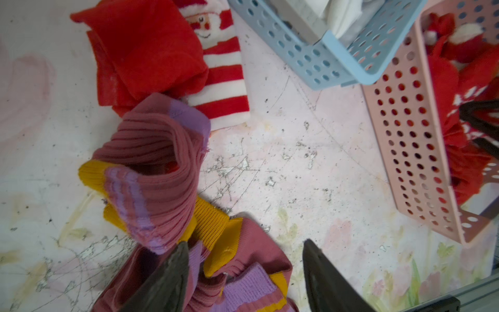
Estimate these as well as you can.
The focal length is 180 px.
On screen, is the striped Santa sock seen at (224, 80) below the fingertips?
No.
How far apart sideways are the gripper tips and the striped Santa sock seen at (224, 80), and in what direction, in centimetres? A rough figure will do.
To line the gripper up with the striped Santa sock seen at (224, 80), it needs to move 2 cm left.
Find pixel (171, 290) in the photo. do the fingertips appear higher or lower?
The fingertips are higher in the photo.
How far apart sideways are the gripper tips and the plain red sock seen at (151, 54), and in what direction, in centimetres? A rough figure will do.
To line the gripper up with the plain red sock seen at (151, 54), it needs to move 8 cm left.
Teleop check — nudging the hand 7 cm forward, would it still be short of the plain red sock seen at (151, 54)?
yes
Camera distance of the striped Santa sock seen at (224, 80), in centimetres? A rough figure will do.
The depth of the striped Santa sock seen at (224, 80) is 17 cm.
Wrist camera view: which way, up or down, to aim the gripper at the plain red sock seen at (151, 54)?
To be aimed dead at the plain red sock seen at (151, 54), I should move in my camera view up.
